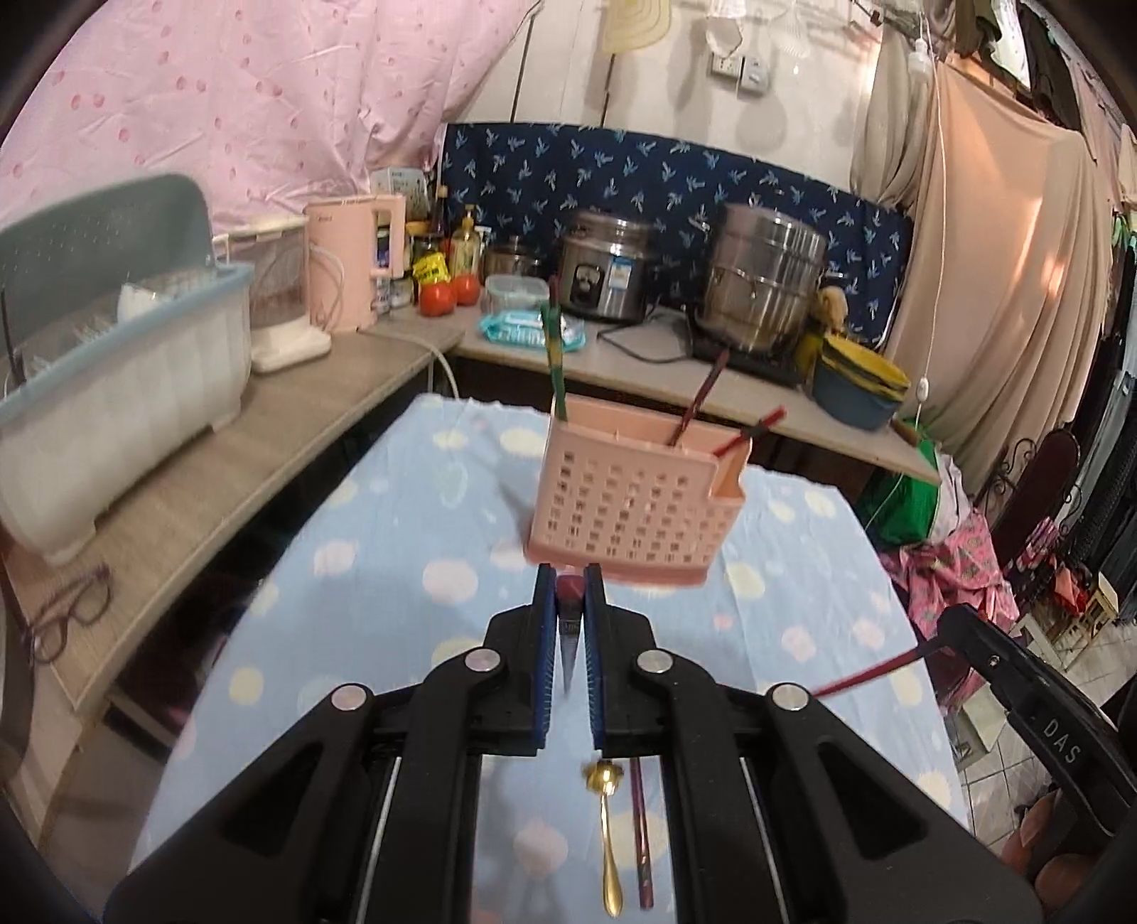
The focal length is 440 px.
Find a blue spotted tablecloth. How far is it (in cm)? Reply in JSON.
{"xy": [398, 541], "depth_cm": 38.4}
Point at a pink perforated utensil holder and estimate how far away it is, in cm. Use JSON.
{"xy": [624, 505], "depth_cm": 36.1}
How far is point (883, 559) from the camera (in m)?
0.892
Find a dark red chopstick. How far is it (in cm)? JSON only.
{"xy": [639, 832], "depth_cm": 21.1}
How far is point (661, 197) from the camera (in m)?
1.049
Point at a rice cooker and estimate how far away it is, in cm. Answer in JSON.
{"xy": [603, 271], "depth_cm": 92.9}
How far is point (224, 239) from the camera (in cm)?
43.5
